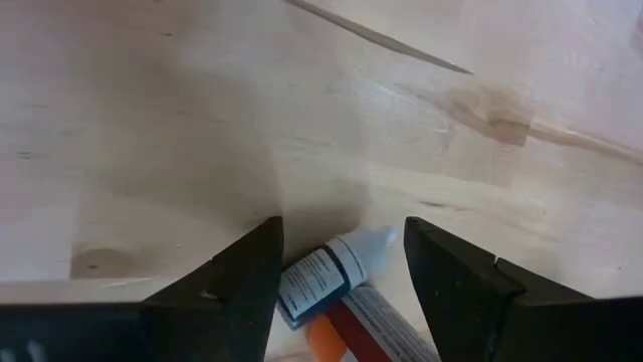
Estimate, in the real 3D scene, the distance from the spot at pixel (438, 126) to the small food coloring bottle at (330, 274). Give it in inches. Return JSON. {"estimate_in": 2.8}
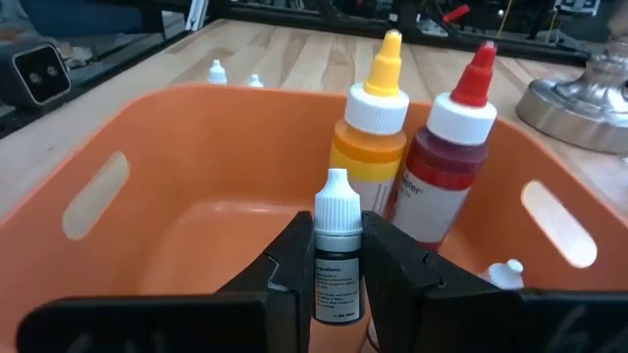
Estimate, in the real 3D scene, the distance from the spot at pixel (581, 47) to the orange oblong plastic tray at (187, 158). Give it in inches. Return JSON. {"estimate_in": 31.2}
